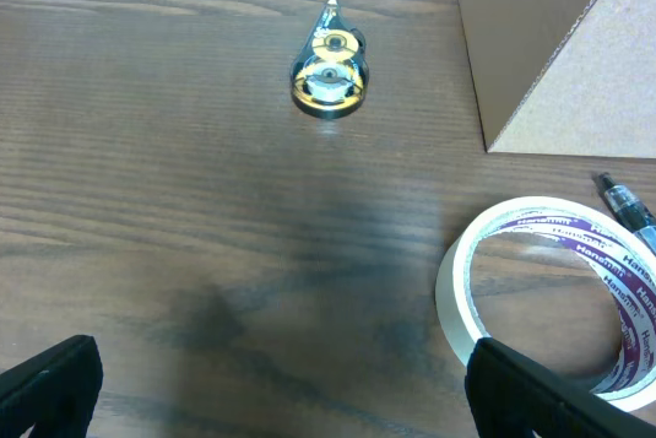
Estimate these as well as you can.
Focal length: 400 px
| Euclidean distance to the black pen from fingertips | 20 cm |
